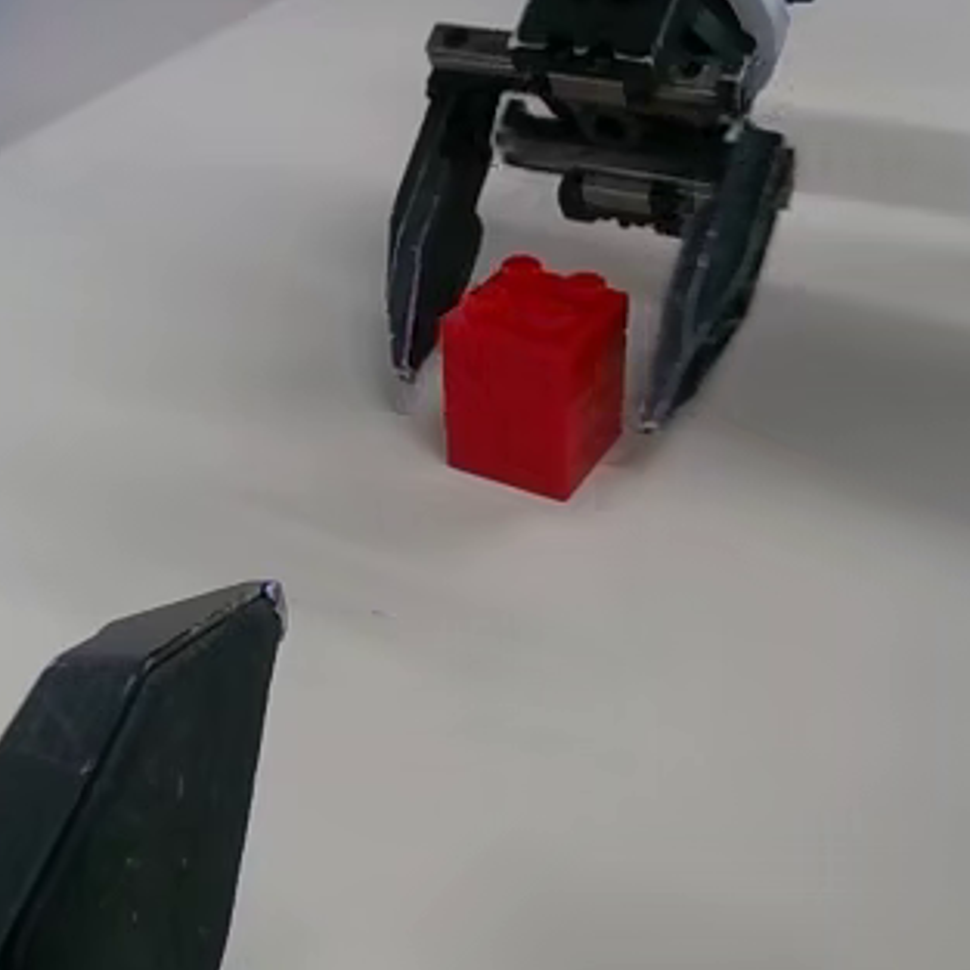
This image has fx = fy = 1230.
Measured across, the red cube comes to 0.04 m.
